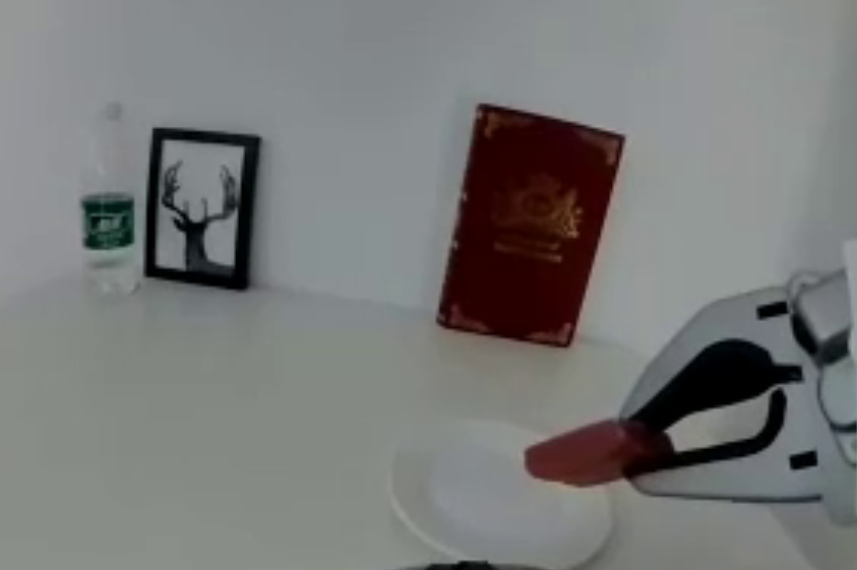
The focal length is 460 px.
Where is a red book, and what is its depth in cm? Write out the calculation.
Location: (529, 227)
Edge pixels: (457, 214), (598, 242)
Span in the image = √((598 - 457)² + (242 - 214)²) = 144 px
Real span ≈ 17.4 cm
Distance = focal length · real span / span in the image = 460 · 17.4 / 144 = 55.6 cm
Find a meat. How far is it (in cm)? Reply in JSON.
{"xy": [584, 446], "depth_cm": 21.4}
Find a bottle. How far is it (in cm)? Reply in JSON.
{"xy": [105, 233], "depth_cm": 46.1}
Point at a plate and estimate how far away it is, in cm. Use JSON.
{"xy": [455, 501], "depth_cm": 28.7}
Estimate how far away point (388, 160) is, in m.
0.55
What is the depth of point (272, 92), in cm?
52.2
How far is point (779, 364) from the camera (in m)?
0.17
